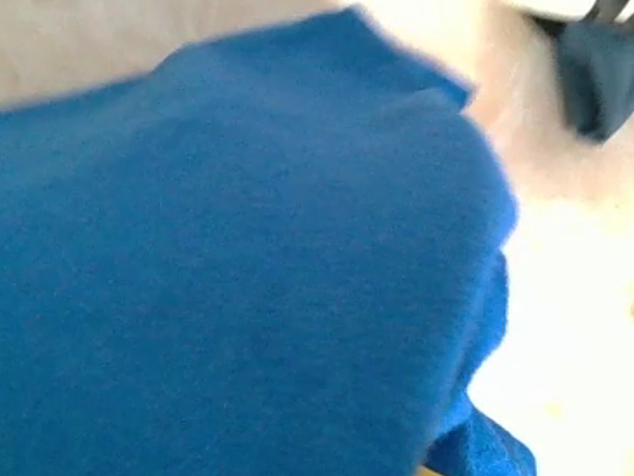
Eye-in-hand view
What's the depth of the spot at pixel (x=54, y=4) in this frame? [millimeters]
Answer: 278
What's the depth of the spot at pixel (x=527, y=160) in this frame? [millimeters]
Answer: 465
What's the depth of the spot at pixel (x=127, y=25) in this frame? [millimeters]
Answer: 297
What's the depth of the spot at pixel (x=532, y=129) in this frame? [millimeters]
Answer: 468
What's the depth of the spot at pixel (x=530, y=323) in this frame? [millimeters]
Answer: 463
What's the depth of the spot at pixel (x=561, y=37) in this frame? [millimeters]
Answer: 466
